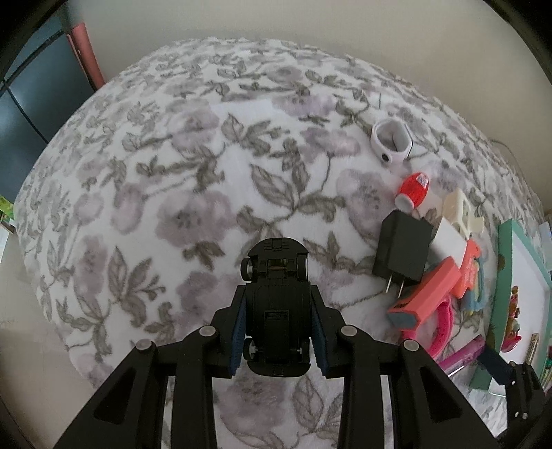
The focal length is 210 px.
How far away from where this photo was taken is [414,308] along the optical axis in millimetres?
115

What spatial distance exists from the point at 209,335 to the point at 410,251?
150 millimetres

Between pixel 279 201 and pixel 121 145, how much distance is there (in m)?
0.243

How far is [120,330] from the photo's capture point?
0.461 ft

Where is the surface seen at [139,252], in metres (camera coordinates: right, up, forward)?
(-0.125, -0.014, 0.166)

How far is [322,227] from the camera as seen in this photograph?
0.177 metres

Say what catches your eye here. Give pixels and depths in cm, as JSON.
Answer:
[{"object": "blanket", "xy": [193, 180], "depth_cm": 19.3}]

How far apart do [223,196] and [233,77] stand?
0.241 m

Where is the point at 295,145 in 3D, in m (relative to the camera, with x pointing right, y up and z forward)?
(0.021, 0.096, 0.209)

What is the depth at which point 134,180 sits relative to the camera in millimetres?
195

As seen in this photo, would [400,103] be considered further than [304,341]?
Yes

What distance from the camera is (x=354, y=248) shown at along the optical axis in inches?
6.71

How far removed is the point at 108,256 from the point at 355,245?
9.32 inches

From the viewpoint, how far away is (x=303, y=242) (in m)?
0.172

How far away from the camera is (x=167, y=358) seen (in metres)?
0.065

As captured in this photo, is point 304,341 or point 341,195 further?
point 341,195

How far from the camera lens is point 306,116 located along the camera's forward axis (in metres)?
0.228

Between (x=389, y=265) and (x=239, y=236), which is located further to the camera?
(x=239, y=236)
